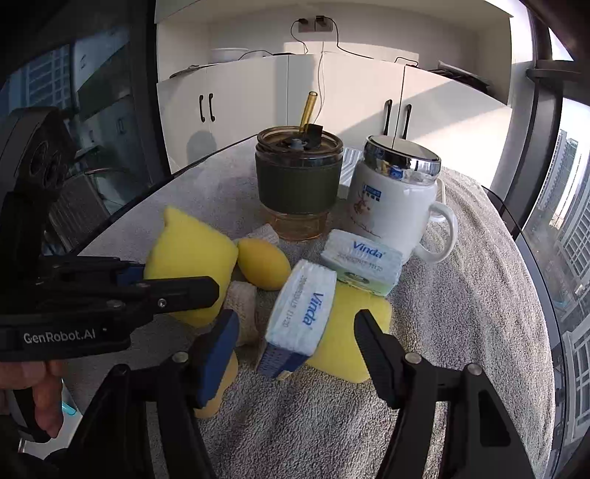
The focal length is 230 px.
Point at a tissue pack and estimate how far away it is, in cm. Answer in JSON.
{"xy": [363, 263], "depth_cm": 13.8}
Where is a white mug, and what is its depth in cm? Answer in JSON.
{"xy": [390, 212], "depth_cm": 18.0}
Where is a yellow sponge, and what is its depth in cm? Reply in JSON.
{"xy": [189, 248], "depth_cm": 13.3}
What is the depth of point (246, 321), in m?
0.16
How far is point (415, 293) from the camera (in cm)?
19.9
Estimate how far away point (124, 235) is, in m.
0.26
